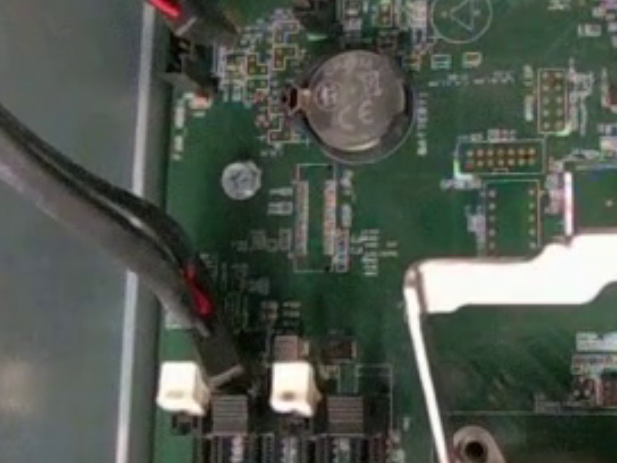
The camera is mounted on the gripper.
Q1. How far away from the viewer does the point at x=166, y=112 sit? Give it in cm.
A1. About 19.0 centimeters

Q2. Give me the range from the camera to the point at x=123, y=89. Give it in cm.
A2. About 17.9 centimeters

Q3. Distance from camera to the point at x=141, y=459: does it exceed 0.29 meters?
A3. No

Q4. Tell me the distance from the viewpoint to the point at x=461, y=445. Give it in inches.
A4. About 6.4 inches

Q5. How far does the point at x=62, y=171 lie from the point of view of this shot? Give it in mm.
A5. About 122 millimeters

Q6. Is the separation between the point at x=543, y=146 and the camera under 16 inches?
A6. Yes

